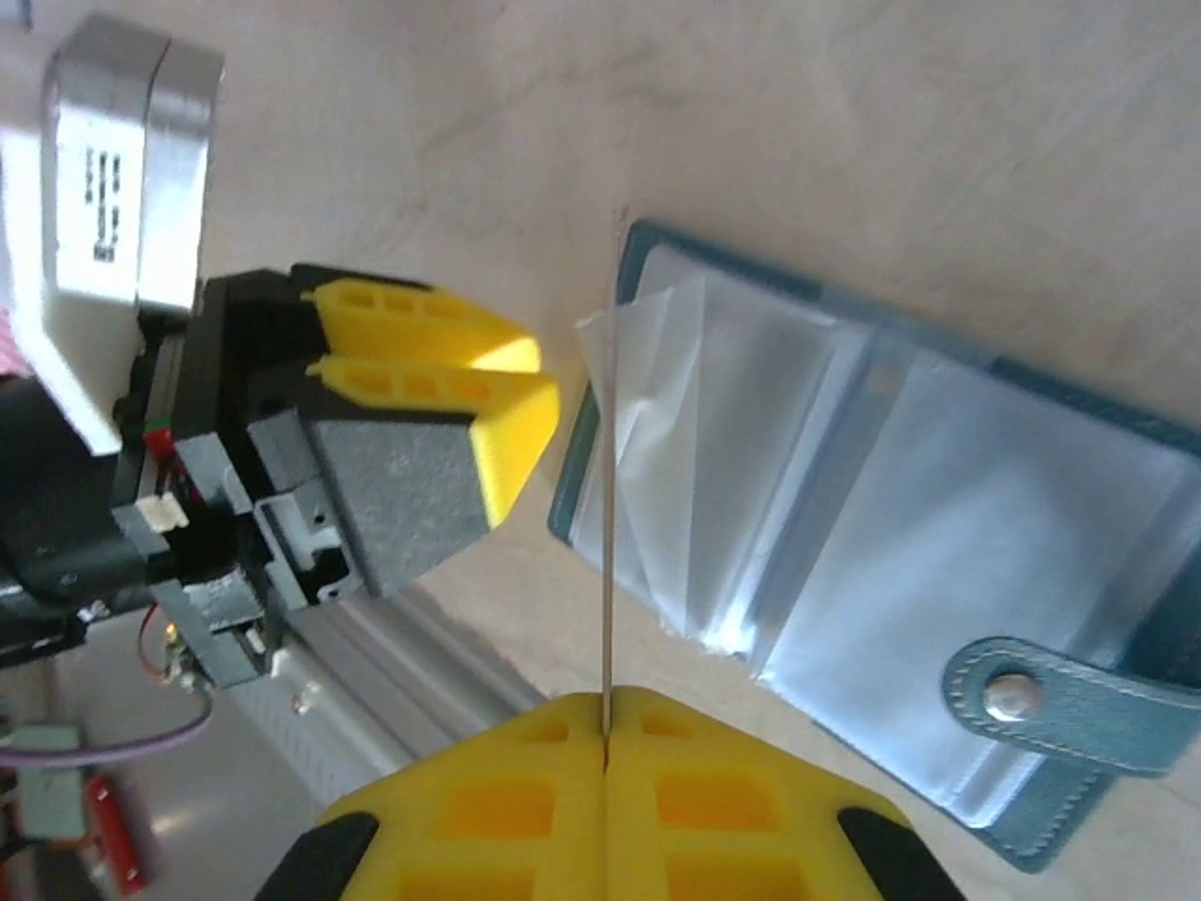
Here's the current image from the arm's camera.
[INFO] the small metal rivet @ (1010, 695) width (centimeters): 1.0
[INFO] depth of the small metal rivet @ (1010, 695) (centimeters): 13.8
